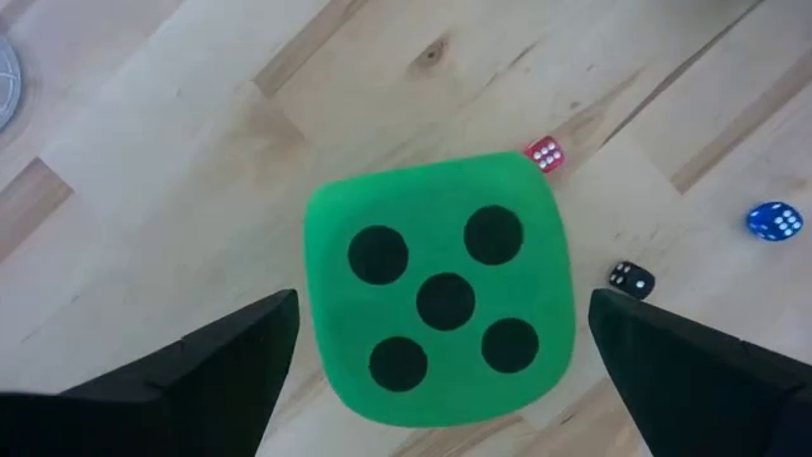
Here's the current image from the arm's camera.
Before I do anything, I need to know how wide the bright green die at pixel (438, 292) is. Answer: 7.4 centimeters
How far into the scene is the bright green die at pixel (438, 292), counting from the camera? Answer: 11.7 centimeters
